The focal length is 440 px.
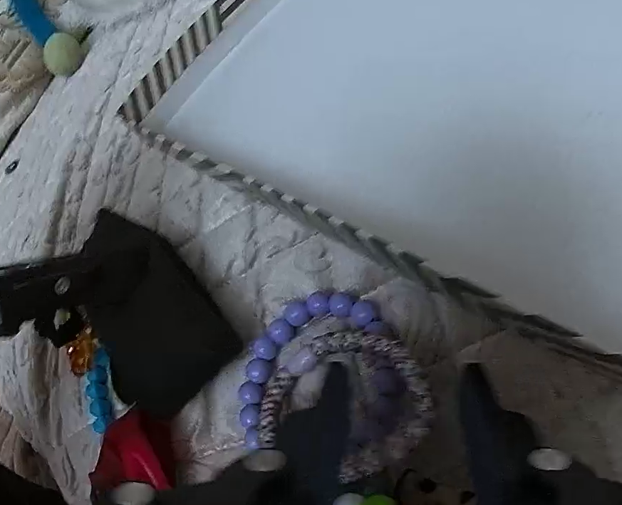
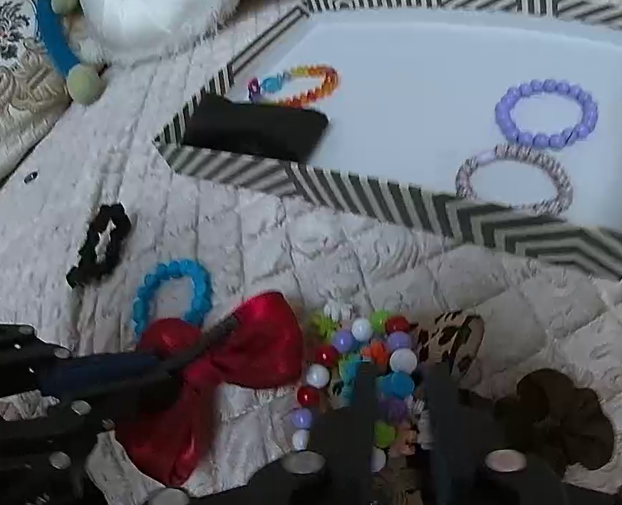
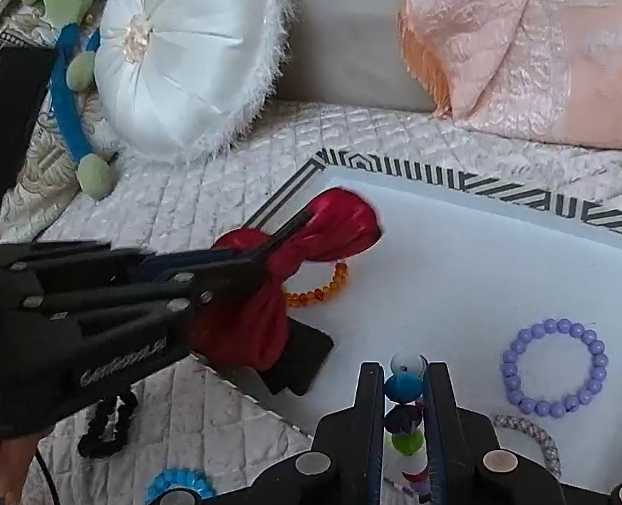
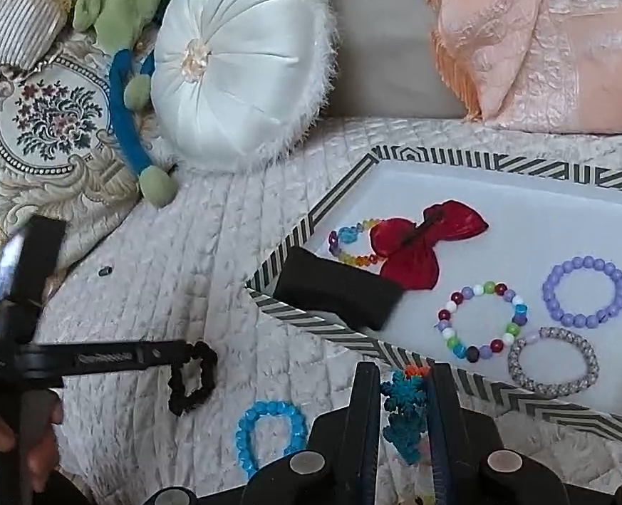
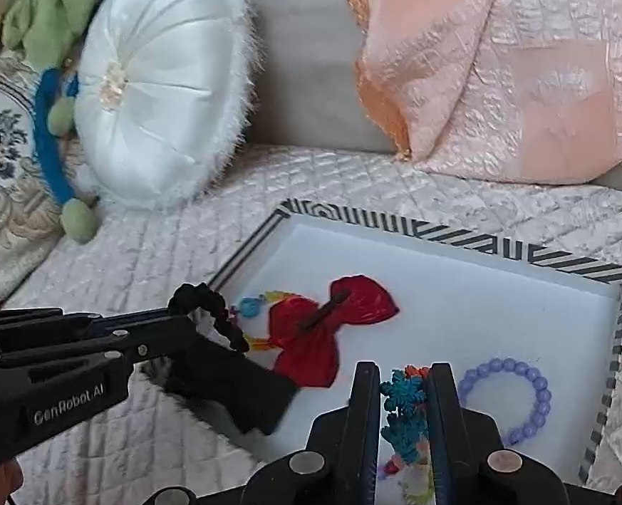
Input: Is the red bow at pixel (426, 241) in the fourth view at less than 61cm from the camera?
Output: yep
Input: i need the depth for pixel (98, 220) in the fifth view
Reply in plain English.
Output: Roughly 68.9cm.
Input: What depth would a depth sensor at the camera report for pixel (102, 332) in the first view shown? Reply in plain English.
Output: It's 16.4cm away.
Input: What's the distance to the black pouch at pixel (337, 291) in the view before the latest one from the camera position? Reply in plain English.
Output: Roughly 34.7cm from the viewpoint.
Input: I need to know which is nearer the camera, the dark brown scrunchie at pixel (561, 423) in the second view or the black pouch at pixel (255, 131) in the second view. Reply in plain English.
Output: Going with the dark brown scrunchie.
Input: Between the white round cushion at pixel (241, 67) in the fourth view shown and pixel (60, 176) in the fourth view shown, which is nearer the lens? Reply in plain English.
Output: The white round cushion at pixel (241, 67) in the fourth view shown is in front.
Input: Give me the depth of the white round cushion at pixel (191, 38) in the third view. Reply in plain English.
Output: Approximately 47.8cm.
